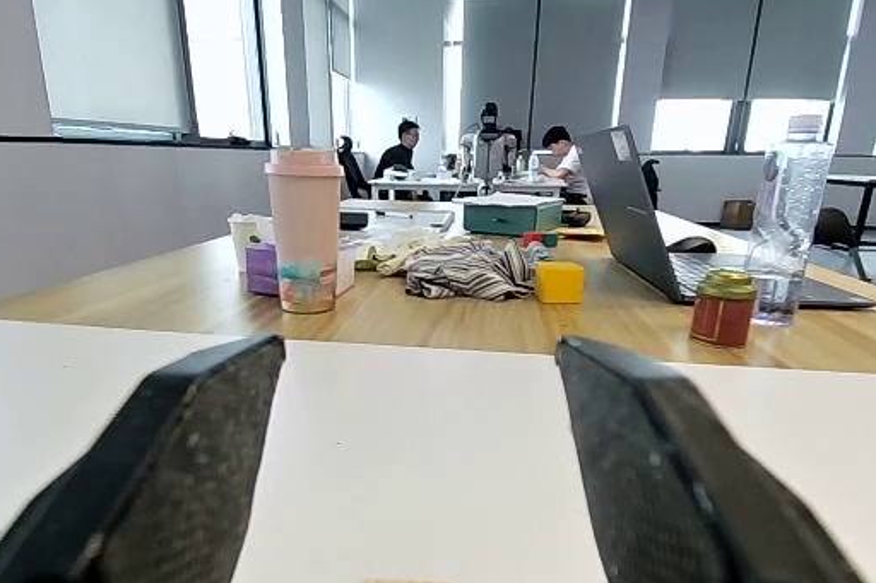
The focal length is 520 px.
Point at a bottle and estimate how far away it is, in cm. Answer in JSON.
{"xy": [796, 164], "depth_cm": 49.9}
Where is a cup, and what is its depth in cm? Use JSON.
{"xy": [307, 175], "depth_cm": 52.7}
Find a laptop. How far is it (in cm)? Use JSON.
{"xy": [652, 264], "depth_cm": 65.4}
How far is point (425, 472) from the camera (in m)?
0.260
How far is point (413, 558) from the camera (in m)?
0.206
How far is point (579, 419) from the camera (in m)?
0.089
